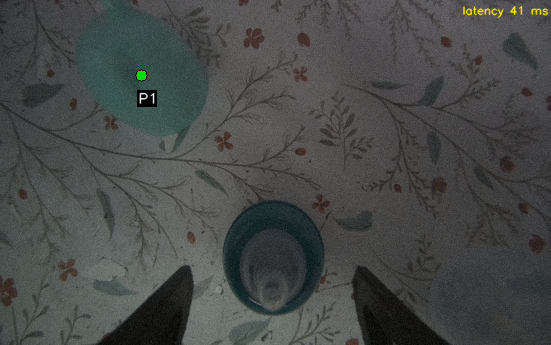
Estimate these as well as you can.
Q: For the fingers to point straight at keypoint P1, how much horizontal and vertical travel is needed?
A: left 7.1 cm / up 8.4 cm
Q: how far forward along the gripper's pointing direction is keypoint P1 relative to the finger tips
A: roughly 4.9 cm
